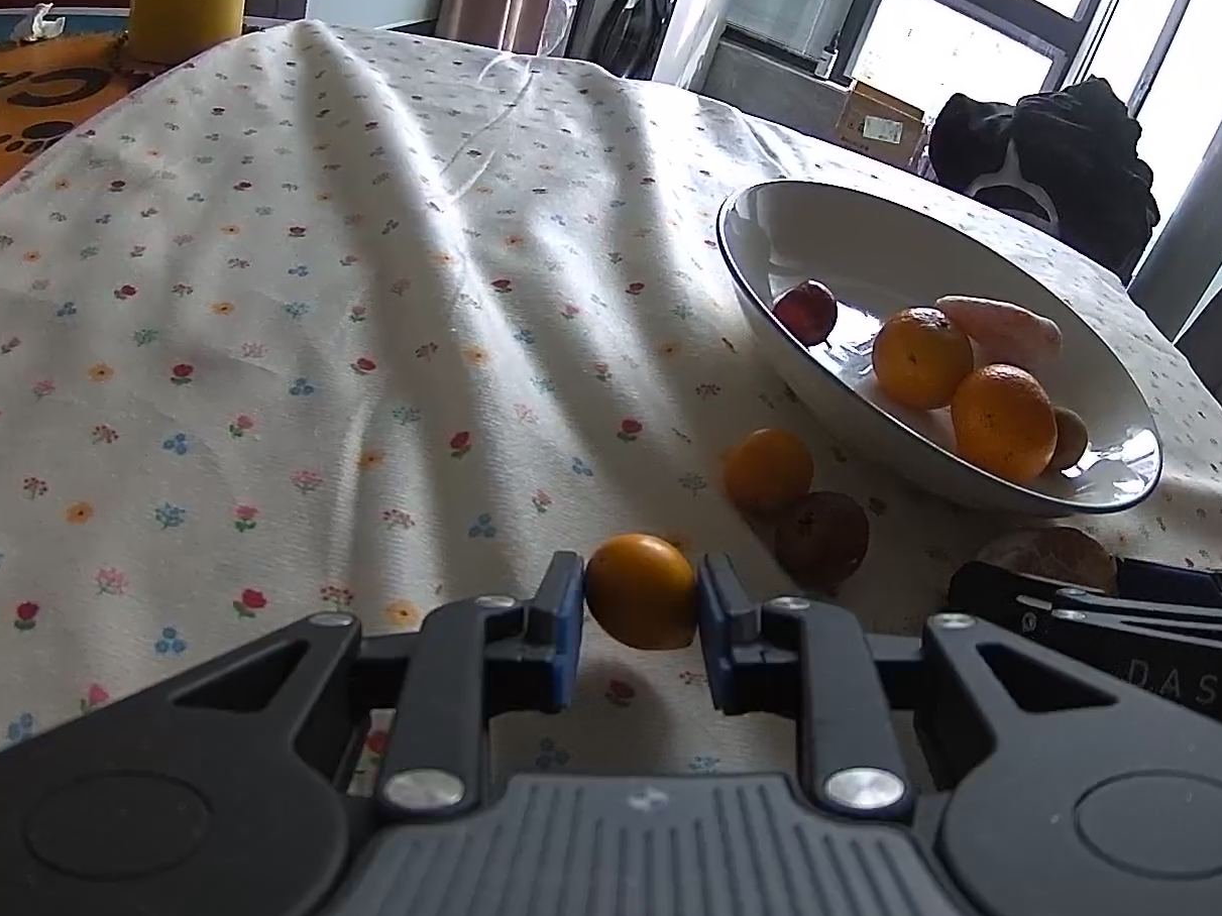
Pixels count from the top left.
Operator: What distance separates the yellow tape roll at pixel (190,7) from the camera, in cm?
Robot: 34.4 cm
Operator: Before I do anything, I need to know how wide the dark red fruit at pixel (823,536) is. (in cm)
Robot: 2.6 cm
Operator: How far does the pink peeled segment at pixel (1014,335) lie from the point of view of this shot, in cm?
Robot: 25.9 cm
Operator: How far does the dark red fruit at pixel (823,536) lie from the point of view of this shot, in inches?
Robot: 7.4 in
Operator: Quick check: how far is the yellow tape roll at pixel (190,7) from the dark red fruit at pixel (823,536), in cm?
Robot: 44.2 cm
